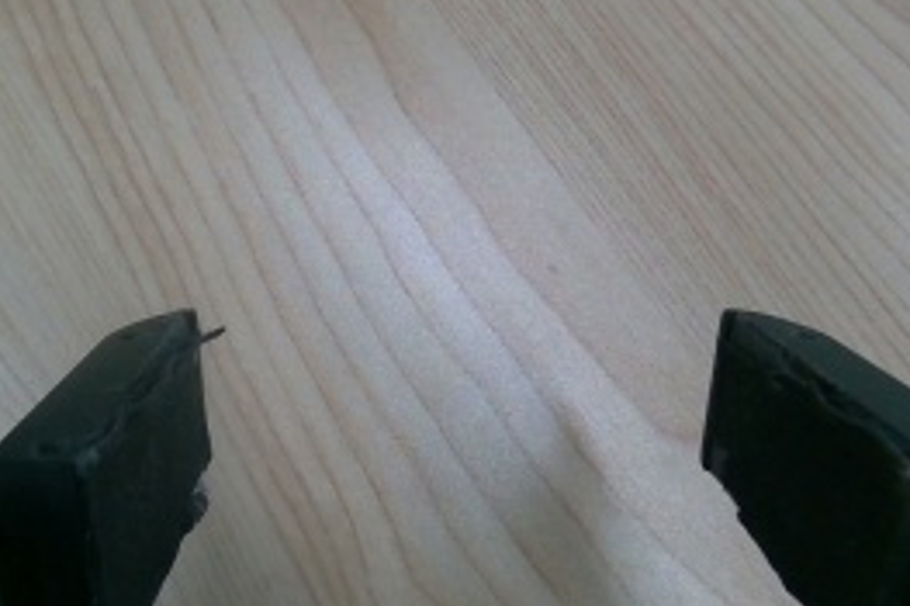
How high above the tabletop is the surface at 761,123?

It's 0.0 inches up.

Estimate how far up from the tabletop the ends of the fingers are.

The tips are 1.3 inches up.

